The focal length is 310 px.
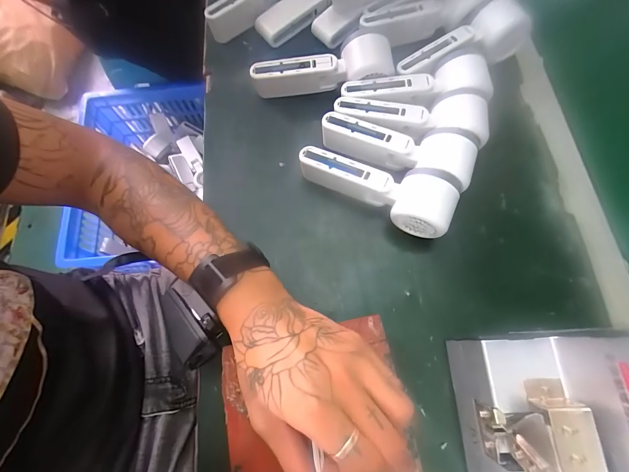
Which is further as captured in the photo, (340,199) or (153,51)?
(153,51)

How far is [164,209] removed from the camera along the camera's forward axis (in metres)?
0.281

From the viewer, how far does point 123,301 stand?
42.6cm

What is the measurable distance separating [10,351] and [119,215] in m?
0.129

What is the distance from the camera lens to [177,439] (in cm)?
39.4

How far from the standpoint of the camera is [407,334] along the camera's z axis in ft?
1.019

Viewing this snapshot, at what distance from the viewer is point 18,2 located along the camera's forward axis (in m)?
1.147

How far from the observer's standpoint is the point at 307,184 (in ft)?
1.180

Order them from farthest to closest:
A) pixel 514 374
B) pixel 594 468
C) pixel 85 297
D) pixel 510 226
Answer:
pixel 85 297 → pixel 510 226 → pixel 514 374 → pixel 594 468

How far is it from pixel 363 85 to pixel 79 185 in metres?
0.305

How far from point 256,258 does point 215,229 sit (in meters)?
0.048

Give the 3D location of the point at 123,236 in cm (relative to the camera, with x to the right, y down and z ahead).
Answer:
(-18.2, 0.1, 29.9)

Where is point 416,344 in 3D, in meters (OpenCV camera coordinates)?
(0.100, 0.106, 0.306)

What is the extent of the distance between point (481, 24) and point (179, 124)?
76.9 centimetres

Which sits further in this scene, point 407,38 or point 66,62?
point 66,62

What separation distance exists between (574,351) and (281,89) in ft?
1.252

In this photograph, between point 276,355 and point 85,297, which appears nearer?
point 276,355

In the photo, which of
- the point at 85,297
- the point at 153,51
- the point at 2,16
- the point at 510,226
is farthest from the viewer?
the point at 2,16

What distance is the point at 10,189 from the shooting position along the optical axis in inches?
9.95

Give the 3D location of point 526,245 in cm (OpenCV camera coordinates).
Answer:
(22.4, 1.0, 32.9)

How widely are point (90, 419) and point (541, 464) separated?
392 mm

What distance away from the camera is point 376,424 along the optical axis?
18.8 cm

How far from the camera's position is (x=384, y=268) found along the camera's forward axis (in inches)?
13.07
